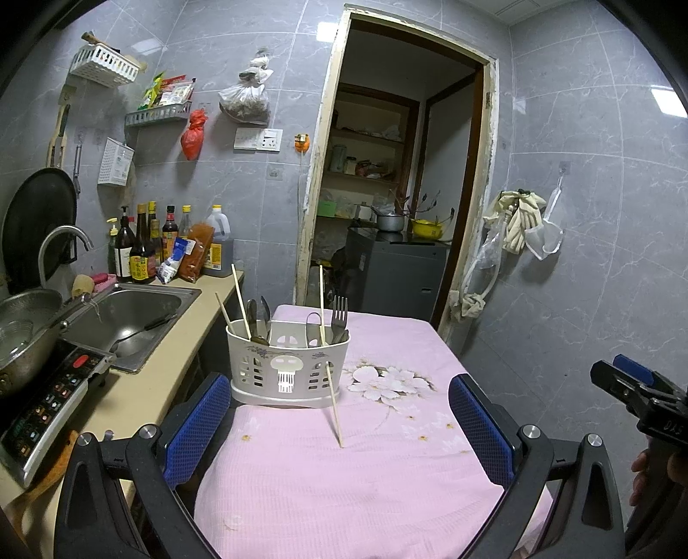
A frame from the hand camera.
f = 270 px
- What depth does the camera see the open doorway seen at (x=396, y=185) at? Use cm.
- About 209.7 cm.
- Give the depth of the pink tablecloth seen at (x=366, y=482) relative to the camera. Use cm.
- That's 28.5 cm.
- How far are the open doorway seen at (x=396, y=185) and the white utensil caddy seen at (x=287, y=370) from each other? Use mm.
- Around 2116 mm, point to point.
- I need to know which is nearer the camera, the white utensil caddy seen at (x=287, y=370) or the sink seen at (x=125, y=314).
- The closer one is the white utensil caddy.
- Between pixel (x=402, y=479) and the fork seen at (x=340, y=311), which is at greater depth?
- The fork seen at (x=340, y=311) is further away.
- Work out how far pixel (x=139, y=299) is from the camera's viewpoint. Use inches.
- About 26.4 in.
